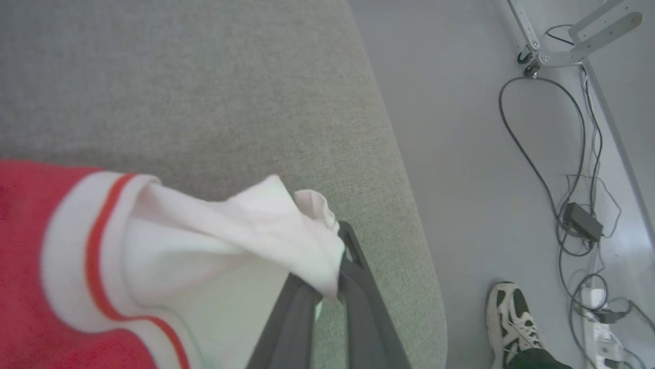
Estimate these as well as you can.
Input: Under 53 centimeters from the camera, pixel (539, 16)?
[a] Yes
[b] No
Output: b
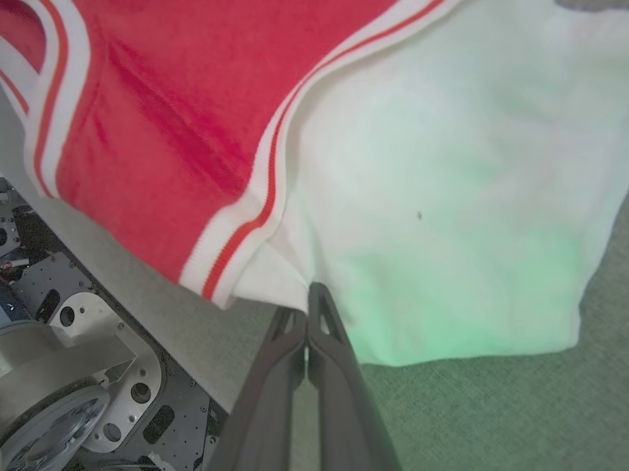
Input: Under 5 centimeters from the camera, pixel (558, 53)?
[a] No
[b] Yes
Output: a
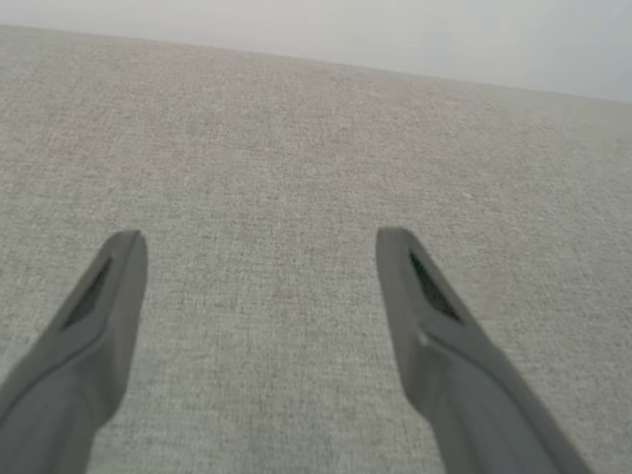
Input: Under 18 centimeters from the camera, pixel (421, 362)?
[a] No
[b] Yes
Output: b
